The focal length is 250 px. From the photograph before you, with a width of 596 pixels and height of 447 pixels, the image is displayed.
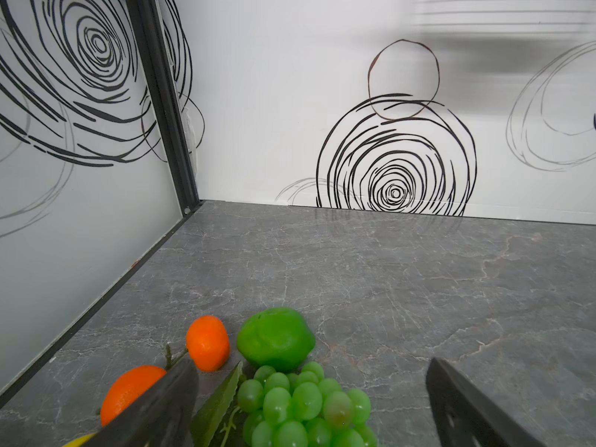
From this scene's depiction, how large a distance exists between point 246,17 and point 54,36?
0.256 m

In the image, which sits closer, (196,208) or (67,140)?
(67,140)

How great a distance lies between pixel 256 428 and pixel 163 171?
17.86 inches

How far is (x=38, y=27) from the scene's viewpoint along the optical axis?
292mm

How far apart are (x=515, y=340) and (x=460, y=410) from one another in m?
0.256

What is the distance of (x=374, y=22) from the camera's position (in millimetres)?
396

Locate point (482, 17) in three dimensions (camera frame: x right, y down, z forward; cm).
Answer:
(28.3, -29.5, 37.0)

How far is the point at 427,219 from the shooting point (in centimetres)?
45.1

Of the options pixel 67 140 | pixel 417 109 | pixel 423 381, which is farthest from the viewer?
pixel 417 109

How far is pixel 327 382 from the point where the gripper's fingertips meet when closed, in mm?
90

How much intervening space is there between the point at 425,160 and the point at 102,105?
53.2cm

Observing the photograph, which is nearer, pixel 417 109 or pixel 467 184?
pixel 417 109

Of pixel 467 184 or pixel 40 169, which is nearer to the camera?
pixel 40 169

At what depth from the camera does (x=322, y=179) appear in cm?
52.0

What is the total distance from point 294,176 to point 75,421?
0.434m

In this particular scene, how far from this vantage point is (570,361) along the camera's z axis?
0.727ft

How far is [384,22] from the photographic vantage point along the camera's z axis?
39.4 centimetres

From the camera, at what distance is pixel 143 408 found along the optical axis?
7.0cm

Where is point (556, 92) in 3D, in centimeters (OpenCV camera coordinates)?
(43.3, -20.5, 39.3)

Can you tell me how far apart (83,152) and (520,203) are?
736mm

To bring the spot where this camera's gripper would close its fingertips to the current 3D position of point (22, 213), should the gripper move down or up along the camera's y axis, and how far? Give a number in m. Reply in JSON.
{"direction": "up", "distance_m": 0.062}

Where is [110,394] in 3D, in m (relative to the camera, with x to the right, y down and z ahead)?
(-0.131, 0.113, 0.183)

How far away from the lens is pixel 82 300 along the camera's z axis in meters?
0.341

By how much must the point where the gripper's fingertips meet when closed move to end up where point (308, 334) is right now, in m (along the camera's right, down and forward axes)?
(0.005, 0.040, 0.126)

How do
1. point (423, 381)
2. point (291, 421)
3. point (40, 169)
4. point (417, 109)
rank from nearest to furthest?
point (291, 421)
point (423, 381)
point (40, 169)
point (417, 109)

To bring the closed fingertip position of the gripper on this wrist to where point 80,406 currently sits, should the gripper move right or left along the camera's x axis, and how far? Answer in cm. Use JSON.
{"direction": "left", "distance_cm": 17.8}

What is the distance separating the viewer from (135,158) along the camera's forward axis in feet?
1.396
